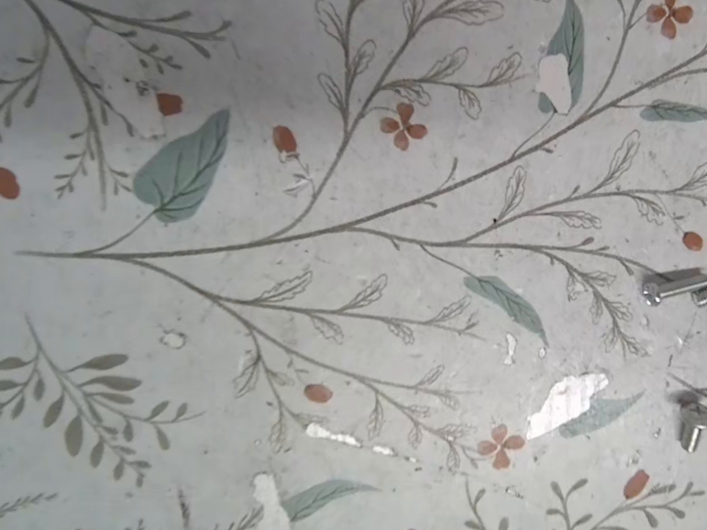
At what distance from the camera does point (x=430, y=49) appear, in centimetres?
17.0 centimetres
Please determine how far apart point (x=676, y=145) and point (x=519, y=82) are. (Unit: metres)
0.054 metres
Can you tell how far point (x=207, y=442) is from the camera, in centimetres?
19.9 centimetres
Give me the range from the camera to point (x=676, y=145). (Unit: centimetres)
17.4 centimetres
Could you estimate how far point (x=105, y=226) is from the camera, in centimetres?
18.4 centimetres
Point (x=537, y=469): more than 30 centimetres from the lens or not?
no
